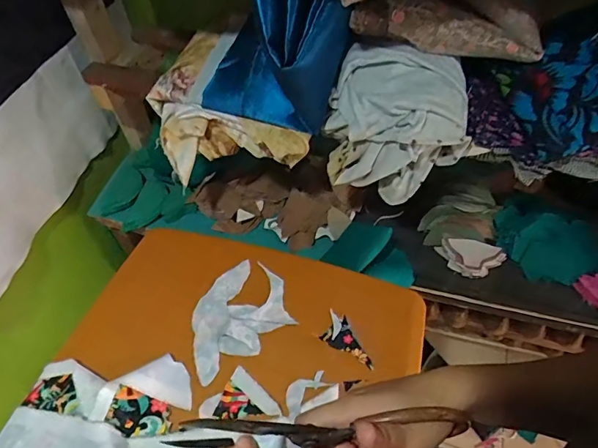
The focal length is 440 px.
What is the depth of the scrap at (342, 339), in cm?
61.6
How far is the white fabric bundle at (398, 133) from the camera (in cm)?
62.8
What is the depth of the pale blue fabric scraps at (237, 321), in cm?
64.6
